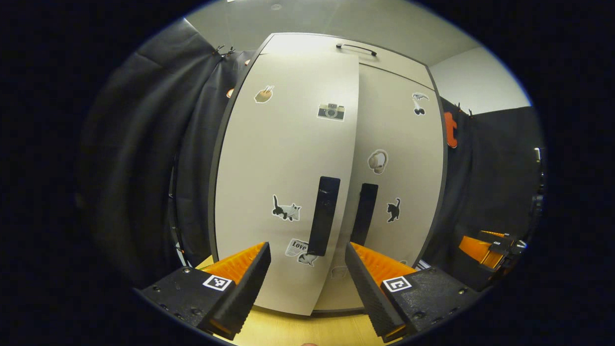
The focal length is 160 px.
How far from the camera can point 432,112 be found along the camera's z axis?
10.62 inches

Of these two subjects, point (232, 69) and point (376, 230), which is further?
point (232, 69)

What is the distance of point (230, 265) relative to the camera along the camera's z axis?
0.285 ft

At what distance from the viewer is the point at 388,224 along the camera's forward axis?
262 millimetres

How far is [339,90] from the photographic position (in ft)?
0.710

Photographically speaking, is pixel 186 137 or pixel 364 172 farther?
pixel 186 137

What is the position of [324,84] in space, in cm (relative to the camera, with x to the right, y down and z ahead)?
(2.7, -16.5, 22.2)

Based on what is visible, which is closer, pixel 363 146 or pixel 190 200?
pixel 363 146

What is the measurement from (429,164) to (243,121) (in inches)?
15.09

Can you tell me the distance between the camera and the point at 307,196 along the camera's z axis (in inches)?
8.75

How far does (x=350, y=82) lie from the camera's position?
215 millimetres

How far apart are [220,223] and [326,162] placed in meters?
0.219

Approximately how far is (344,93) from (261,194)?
222 millimetres

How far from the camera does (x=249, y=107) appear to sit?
0.786ft

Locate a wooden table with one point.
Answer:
(286, 331)

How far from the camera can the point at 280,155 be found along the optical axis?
23.0 cm

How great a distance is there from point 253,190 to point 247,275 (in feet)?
0.559

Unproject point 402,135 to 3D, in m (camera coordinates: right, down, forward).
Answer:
(0.187, -0.085, 0.266)
